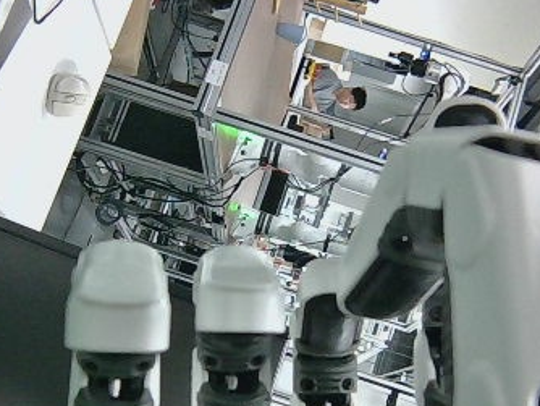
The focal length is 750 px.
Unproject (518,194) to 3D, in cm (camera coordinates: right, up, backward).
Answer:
(4.1, 0.1, -12.4)

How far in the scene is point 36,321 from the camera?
484 mm

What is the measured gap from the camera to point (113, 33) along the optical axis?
50.29 inches

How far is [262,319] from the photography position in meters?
0.196

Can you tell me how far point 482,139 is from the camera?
13.8cm

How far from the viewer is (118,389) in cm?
18.4

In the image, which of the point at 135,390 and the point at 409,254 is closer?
the point at 409,254

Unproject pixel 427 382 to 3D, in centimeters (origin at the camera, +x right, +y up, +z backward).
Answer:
(4.0, -4.5, -18.6)

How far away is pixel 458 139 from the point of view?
137mm

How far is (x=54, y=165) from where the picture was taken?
1152 mm

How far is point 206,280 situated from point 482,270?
10.0cm

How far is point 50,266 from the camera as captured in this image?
1.468 ft

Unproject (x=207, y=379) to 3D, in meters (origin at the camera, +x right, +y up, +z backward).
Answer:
(-0.017, -0.049, -0.204)

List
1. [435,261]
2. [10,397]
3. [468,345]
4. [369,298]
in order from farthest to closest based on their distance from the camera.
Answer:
[10,397]
[369,298]
[435,261]
[468,345]

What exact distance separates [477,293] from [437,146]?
0.108 ft

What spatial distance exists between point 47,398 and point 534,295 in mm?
492

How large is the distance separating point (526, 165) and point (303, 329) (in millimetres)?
89

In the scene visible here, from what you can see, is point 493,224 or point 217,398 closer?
point 493,224

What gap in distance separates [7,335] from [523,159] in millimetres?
446

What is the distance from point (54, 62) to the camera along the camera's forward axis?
105.7 centimetres

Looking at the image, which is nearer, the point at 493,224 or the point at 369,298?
the point at 493,224

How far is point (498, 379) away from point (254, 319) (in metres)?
0.094

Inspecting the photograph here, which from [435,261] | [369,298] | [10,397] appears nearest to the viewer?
[435,261]
